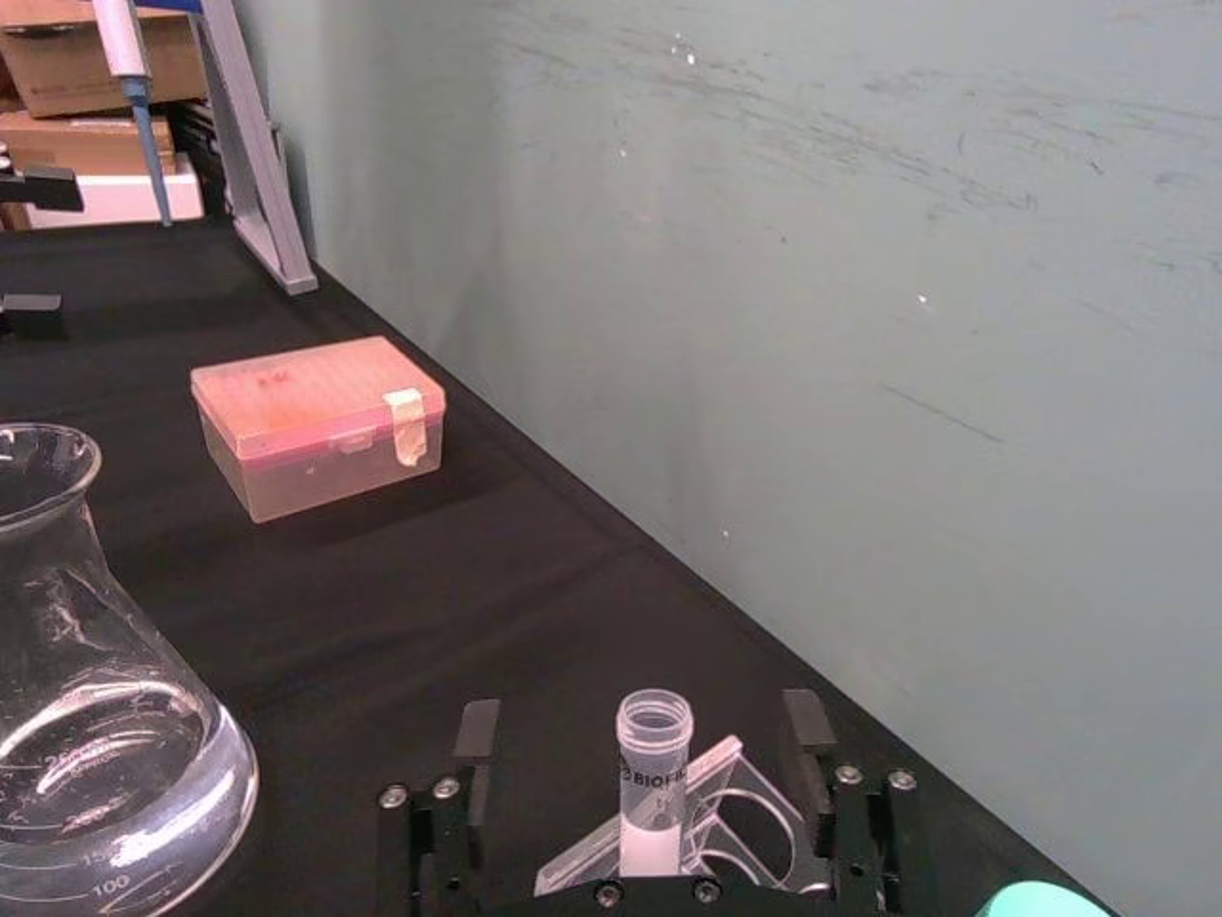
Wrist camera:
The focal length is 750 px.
<question>distance from camera to the pink tip box near x=319, y=425? Measure in millimeters. Leave out the unit.</question>
<answer>384</answer>
<question>What is the length of the pink tip box near x=319, y=425 at its widest or tallest, whichever is longer? Measure in millimeters. Leave out the unit.</question>
<answer>128</answer>
